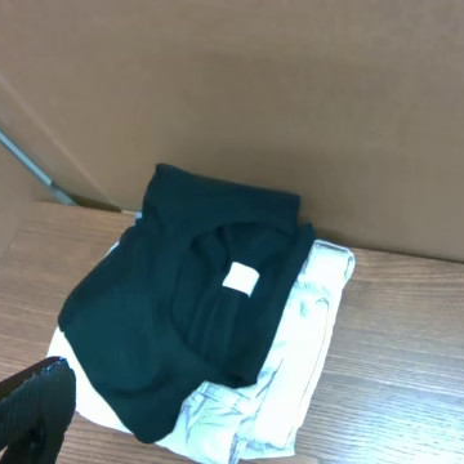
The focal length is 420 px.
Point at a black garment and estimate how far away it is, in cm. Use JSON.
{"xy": [165, 330], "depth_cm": 37.4}
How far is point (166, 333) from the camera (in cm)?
37.4
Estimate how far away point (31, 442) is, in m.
0.08
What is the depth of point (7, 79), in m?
0.41
